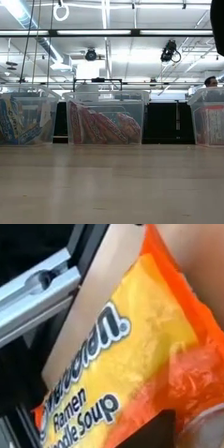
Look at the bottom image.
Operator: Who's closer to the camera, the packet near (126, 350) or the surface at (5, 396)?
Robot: packet near (126, 350)
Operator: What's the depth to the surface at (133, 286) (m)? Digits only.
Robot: 0.110
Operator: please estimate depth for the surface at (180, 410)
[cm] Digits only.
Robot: 9.8
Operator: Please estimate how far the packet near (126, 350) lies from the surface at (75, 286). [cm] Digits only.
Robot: 7.3
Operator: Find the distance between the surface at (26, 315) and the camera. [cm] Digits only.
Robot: 20.4
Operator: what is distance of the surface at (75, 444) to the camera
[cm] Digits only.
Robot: 14.4
